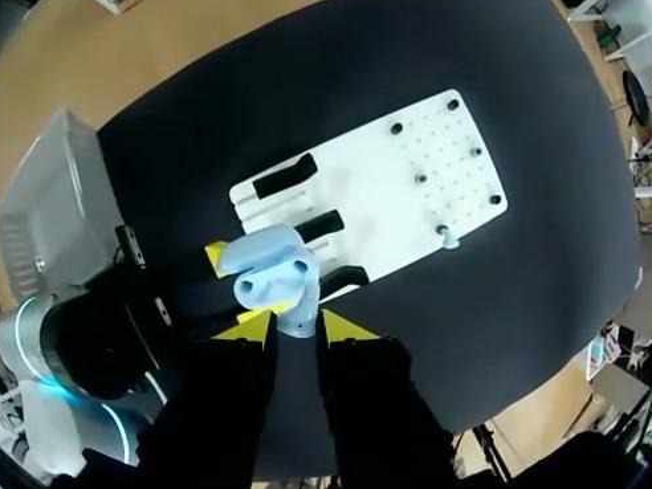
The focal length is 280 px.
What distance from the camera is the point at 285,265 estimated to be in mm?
124

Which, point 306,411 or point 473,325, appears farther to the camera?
point 306,411

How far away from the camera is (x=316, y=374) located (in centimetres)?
32.8

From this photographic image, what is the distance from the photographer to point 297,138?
11.50 inches

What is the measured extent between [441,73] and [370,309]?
0.297 m

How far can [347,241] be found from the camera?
300mm

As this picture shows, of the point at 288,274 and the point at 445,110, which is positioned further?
the point at 445,110

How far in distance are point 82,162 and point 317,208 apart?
1.037ft

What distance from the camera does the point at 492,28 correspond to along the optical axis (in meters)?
0.259

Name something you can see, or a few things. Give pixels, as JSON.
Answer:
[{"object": "small pale-blue earbud", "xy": [296, 317]}]

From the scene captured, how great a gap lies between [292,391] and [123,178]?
1.201ft

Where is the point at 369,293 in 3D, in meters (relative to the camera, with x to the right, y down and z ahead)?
(0.049, 0.056, 0.312)

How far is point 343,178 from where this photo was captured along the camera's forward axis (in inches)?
11.46

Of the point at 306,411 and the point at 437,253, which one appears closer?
the point at 437,253

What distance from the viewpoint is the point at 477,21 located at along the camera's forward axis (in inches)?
10.21

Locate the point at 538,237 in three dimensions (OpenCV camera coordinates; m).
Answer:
(0.286, 0.001, 0.298)

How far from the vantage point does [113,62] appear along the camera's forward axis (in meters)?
0.973

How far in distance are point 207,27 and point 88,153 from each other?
3.790ft
